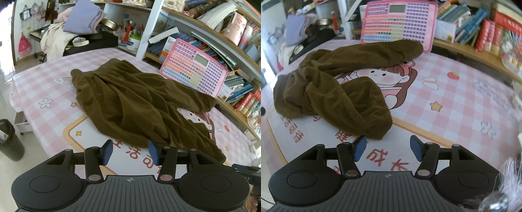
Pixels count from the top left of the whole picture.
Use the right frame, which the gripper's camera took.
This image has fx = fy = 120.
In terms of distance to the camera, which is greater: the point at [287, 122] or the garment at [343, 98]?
point at [287, 122]
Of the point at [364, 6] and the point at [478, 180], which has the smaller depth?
point at [478, 180]
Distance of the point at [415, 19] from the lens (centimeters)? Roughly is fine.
35
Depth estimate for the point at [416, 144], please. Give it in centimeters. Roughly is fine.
10
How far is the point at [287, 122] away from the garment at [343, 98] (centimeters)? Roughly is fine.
19
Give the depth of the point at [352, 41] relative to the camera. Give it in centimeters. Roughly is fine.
53
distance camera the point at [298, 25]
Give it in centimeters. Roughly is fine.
48
